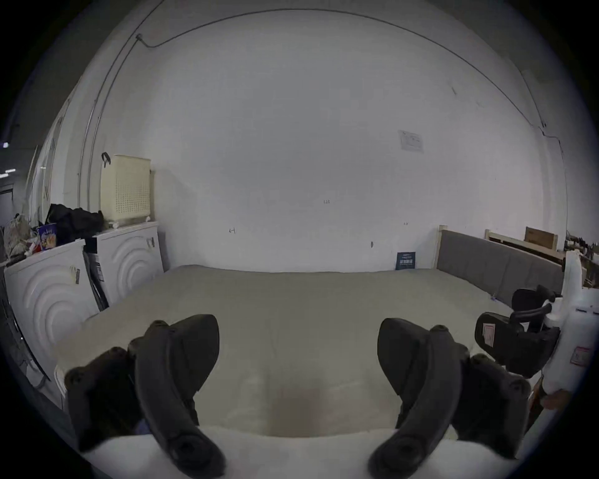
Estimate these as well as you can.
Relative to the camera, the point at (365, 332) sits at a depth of 54 centimeters.
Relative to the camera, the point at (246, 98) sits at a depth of 98 centimeters.
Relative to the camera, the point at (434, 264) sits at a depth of 114 centimeters.
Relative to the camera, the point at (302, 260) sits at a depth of 118 centimeters.
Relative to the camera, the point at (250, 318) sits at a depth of 62 centimeters.
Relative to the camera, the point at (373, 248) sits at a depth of 117 centimeters.
